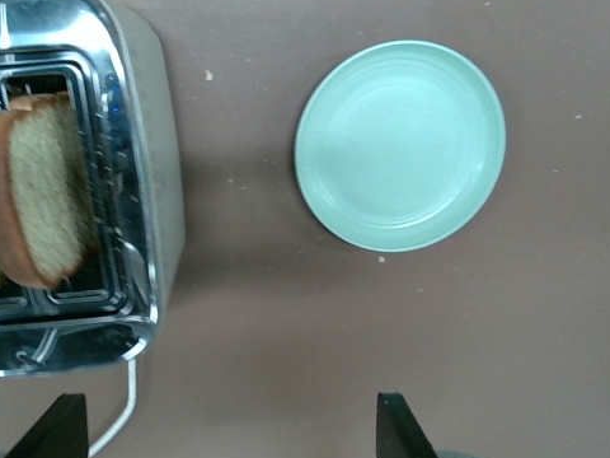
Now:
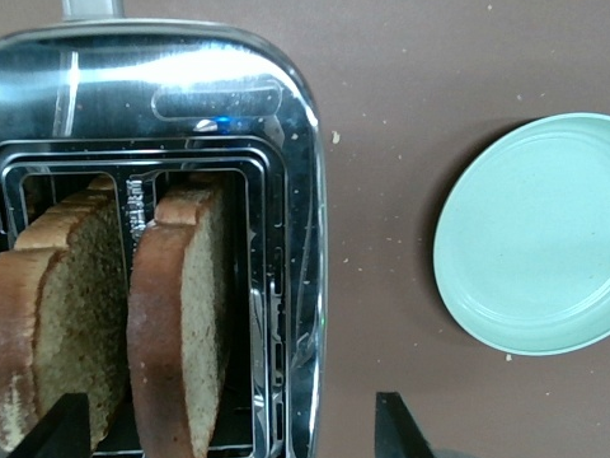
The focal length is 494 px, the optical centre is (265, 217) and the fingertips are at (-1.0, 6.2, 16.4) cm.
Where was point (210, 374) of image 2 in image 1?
[62, 228]
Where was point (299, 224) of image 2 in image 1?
[111, 111]
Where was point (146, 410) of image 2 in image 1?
out of view
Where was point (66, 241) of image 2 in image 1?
out of view
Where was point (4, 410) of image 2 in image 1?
out of view
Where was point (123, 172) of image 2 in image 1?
out of view
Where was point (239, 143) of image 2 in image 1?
[60, 53]
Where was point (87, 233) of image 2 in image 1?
out of view
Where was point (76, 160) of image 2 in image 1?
out of view
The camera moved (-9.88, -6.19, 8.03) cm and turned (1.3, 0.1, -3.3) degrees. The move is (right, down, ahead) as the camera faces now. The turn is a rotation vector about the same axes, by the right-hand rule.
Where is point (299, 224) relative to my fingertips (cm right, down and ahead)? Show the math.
Match in image 1: (111, 111)
Lens distortion: small
With the camera's turn undone = (111, 111) rotated by (-1.3, -0.1, 3.3) degrees = (117, 114)
Disparity in x = 117 - 299 = -182 px
Pixels from centre = 117 - 265 = -148 px
Depth = (focal length × move right - pixels from centre × move ahead) / disparity = (494 × (-9.88) - (-148) × 8.03) / (-182) = (-4880.72 - (-1188.44)) / (-182) = -3692.28 / (-182) = 20.3 cm
Right of the camera = (x - centre x) × depth / focal length = (299 - 265) × 20.3 / 494 = 1.4 cm
Down from the camera = (y - centre y) × depth / focal length = (224 - 217) × 20.3 / 494 = 0.3 cm
Offset = (right, down, depth) - fingertips = (1.4, 0.3, 20.3) - (-1.0, 6.2, 16.4) = (2.4, -5.9, 3.9) cm
Would the fingertips close on that exact spot? no
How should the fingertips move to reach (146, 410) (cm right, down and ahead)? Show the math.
Match in image 1: out of view, so can't triangulate
Depth ≈ 17.0 cm
Right of the camera = (x - centre x) × depth / focal length = (146 - 265) × 17.0 / 494 = -4.1 cm
Down from the camera = (y - centre y) × depth / focal length = (410 - 217) × 17.0 / 494 = 6.6 cm
Offset = (right, down, depth) - fingertips = (-4.1, 6.6, 17.0) - (-1.0, 6.2, 16.4) = (-3.1, 0.4, 0.6) cm
Would the fingertips close on that exact spot? maybe
